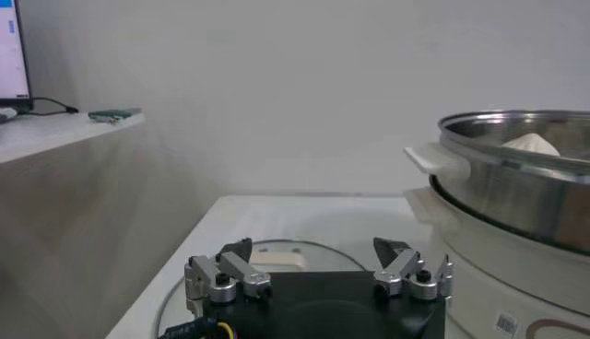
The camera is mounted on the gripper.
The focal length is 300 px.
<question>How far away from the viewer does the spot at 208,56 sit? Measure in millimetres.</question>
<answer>Looks like 629 millimetres.</answer>
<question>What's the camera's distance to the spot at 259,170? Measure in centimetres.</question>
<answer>70.4 centimetres.</answer>
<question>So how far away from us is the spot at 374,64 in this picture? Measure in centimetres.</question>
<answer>The depth is 60.8 centimetres.</answer>
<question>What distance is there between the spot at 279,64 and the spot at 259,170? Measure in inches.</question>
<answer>They're about 9.4 inches apart.</answer>
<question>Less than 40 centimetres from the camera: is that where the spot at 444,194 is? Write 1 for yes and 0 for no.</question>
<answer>1</answer>
